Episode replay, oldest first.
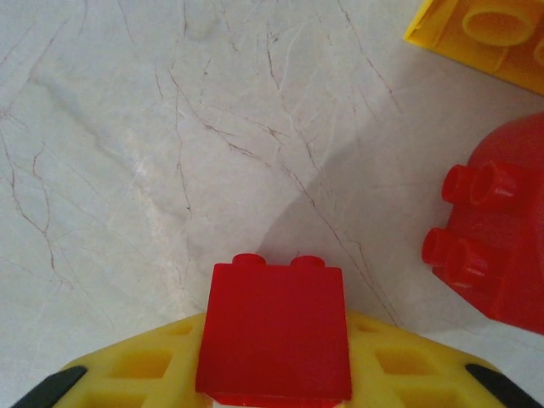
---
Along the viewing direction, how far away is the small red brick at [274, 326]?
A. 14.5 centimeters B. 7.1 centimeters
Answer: B
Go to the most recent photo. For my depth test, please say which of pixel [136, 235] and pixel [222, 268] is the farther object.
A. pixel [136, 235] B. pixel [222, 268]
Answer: A
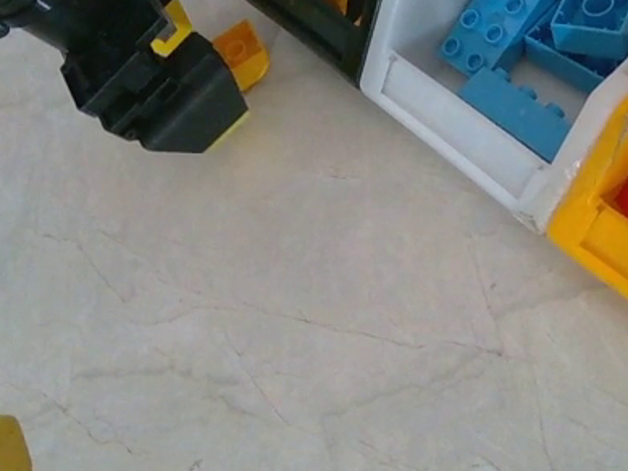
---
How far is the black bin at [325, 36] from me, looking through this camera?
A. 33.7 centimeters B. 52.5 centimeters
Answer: A
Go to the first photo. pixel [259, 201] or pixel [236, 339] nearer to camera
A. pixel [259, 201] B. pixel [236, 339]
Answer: B
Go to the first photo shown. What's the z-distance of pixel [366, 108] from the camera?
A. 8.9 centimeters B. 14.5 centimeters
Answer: A
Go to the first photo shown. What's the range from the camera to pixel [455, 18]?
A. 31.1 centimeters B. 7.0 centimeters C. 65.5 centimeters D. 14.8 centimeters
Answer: B
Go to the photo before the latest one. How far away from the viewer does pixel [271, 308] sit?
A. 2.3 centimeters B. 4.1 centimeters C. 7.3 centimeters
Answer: C
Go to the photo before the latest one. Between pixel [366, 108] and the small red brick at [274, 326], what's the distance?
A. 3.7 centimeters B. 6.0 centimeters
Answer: B
